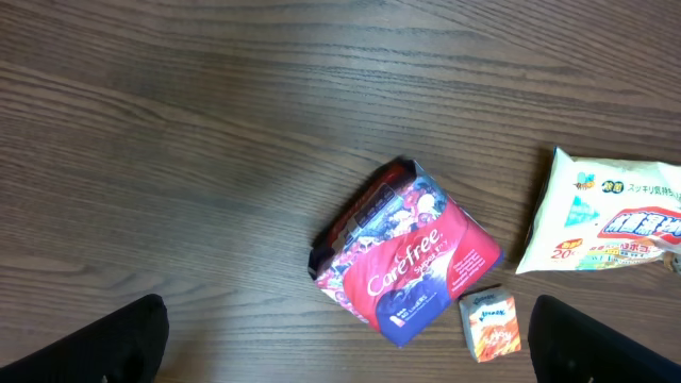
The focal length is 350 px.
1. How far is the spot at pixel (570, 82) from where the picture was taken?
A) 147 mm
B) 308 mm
B)
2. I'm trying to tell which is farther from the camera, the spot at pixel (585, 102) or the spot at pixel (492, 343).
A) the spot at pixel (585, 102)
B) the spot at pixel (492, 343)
B)
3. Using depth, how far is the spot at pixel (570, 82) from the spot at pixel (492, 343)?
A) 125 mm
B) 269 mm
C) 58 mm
B)
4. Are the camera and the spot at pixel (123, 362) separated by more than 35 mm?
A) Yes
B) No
A)
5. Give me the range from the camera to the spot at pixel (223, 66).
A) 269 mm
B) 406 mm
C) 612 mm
A)
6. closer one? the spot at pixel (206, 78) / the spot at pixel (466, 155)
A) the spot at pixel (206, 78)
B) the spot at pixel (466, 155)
A)
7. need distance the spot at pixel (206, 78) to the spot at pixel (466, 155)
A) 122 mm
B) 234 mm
B)
